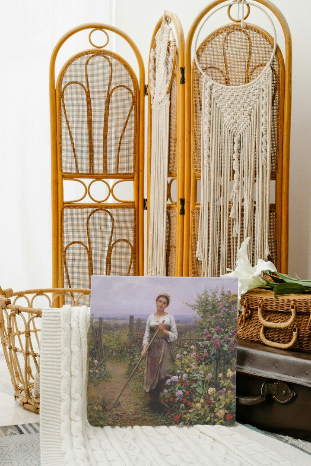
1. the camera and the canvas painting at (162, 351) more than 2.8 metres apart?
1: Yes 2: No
2
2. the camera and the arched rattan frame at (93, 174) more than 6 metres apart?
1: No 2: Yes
1
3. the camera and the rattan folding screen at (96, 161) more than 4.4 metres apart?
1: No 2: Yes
1
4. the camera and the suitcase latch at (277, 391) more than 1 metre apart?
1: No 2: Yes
2
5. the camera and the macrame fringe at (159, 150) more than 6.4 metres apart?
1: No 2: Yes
1
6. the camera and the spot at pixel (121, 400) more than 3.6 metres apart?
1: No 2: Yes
1
